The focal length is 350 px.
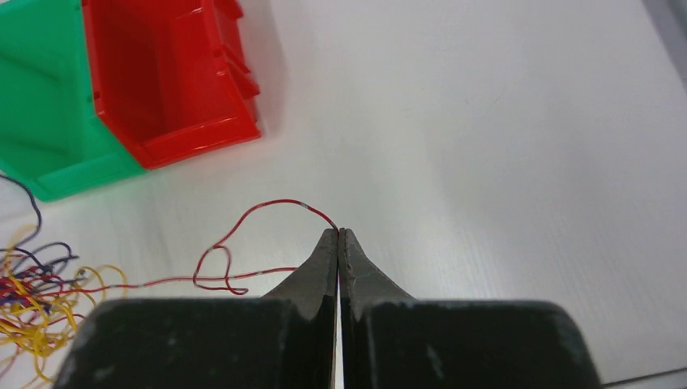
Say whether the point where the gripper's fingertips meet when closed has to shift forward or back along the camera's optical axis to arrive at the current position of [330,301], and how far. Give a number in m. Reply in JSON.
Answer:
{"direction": "back", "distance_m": 0.073}

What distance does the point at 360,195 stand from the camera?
318 mm

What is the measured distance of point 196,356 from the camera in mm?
31

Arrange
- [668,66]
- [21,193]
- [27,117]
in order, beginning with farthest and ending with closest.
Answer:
[21,193], [27,117], [668,66]

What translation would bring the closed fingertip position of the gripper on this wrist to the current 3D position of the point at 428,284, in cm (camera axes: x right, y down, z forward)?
(7.5, 5.9, 14.9)

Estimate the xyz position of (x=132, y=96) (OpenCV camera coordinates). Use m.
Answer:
(-0.194, -0.092, 0.322)

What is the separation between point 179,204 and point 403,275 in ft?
0.76

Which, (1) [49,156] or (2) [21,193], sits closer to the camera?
(1) [49,156]

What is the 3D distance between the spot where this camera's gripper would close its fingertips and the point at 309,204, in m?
0.18

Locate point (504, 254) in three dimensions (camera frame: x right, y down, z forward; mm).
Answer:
(134, 48, 288)

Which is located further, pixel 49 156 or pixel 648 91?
pixel 49 156

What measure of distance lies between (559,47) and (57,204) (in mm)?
527

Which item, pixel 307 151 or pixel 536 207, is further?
pixel 307 151

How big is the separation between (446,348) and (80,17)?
402mm

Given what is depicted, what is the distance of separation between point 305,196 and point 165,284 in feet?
0.55

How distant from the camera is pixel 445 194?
0.30m

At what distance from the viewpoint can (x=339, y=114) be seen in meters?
0.33

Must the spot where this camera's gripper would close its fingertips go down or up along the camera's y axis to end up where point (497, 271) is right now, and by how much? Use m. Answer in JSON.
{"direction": "down", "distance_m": 0.046}

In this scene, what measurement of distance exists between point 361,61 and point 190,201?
0.715 ft

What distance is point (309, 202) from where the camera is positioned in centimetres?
32.7

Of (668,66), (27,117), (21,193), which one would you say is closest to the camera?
(668,66)

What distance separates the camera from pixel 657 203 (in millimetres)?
271

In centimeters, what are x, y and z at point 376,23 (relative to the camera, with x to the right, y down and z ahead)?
(3.3, -16.4, 33.2)

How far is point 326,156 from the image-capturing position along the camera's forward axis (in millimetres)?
328

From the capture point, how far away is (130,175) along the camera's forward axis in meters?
0.34

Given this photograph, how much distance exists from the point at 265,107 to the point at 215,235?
5.32 inches

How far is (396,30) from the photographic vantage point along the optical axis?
327 mm
